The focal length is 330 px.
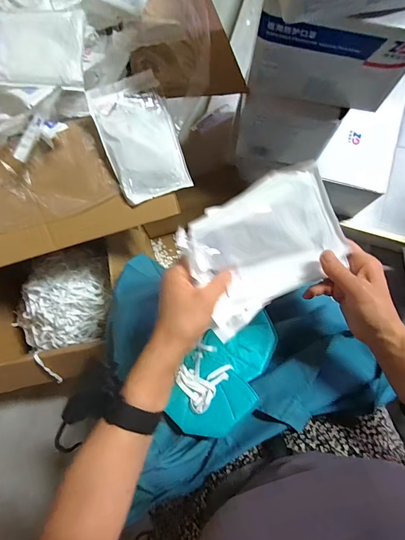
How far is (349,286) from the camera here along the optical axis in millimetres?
372

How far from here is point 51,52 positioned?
520 millimetres

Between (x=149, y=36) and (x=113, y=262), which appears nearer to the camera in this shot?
(x=149, y=36)

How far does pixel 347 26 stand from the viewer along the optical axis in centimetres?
47.7

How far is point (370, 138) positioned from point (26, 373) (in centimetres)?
100.1

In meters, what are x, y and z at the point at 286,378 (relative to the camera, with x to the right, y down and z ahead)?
(0.120, 0.156, 0.476)

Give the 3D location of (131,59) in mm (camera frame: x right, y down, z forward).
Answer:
(-125, -373, 588)

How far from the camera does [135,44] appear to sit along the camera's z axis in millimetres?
580

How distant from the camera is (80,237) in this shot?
2.006ft

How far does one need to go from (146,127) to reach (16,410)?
1.009 meters

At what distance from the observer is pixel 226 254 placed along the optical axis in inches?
15.66

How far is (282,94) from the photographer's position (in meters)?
0.648

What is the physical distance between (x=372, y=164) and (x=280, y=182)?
1.817 feet

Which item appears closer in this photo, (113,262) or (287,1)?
(287,1)

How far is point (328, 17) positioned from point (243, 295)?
405 mm

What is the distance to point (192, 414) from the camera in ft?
1.529

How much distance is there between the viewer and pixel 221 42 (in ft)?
2.159

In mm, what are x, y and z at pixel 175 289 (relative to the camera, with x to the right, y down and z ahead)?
(-31, 22, 373)

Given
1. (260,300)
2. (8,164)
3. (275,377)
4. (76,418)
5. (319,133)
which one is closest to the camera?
(76,418)

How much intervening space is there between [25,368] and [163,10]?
83.2 centimetres

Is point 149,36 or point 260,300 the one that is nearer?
point 260,300

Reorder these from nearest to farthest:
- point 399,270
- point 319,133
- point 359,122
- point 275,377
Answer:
point 275,377
point 319,133
point 359,122
point 399,270

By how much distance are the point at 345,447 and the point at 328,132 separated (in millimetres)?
590
